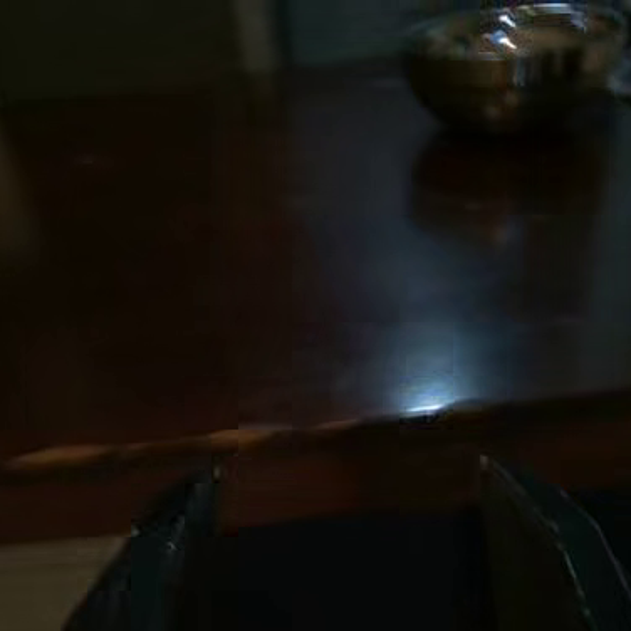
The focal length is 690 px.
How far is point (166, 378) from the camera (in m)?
0.324
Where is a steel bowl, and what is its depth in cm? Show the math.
Pixel: (511, 67)
Edge pixels: (410, 80), (620, 55)
Size in the image = sqrt((620 - 410)**2 + (80 - 55)**2) = 211 px
Real size ~ 14.3 cm
Distance = focal length * real size / size in the image = 690 * 14.3 / 211 = 46.8 cm
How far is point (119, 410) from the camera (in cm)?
30.9
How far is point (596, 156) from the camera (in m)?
0.481
